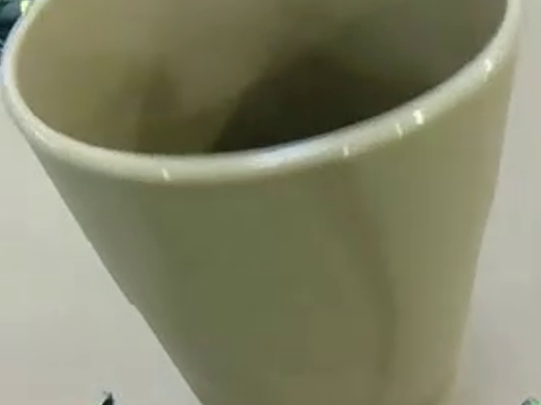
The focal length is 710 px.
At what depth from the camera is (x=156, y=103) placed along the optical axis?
0.507ft

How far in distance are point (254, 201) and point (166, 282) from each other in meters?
0.03

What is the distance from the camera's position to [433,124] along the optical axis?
9.1cm

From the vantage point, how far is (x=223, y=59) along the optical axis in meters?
0.16

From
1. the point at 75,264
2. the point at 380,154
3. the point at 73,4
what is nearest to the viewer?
the point at 380,154

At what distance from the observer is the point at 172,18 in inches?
5.88

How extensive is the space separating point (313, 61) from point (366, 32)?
0.050 ft

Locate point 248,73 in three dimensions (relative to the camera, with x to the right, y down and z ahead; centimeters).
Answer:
(-0.5, -3.0, 16.3)

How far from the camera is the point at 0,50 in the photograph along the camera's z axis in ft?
2.16

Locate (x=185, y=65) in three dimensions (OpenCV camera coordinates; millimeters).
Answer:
(-19, -30, 156)

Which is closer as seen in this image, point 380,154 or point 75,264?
point 380,154

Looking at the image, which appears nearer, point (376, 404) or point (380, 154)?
point (380, 154)

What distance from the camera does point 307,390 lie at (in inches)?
5.17

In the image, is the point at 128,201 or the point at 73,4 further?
the point at 73,4

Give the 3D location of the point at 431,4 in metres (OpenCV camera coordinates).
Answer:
(0.032, -0.040, 0.137)

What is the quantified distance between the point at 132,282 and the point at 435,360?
0.07 m

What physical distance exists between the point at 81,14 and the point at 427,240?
0.257 feet

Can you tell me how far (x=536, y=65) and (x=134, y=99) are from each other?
0.825 ft

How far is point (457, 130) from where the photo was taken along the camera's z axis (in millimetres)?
96

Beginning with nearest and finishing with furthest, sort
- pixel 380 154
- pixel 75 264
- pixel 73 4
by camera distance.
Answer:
pixel 380 154, pixel 73 4, pixel 75 264

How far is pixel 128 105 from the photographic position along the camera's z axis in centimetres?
14.8

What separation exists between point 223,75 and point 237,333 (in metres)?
0.07

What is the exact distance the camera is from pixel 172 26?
150 mm
